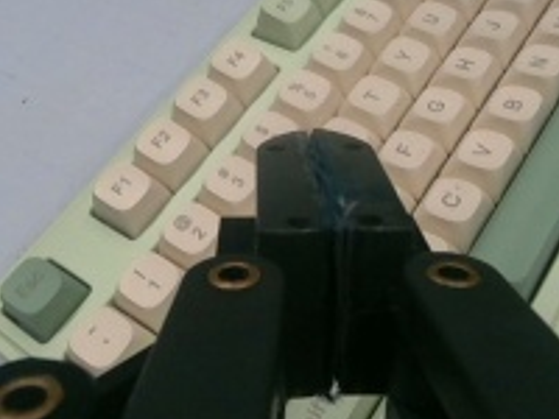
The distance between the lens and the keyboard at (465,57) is 189 millimetres.
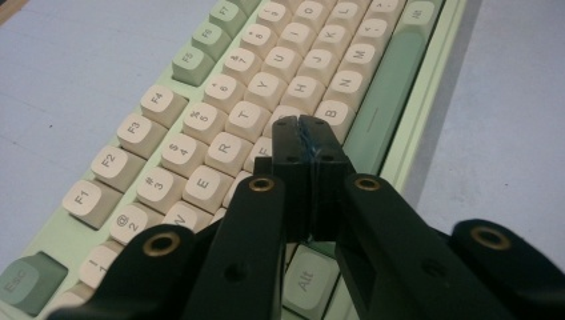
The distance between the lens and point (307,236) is 87 millimetres.
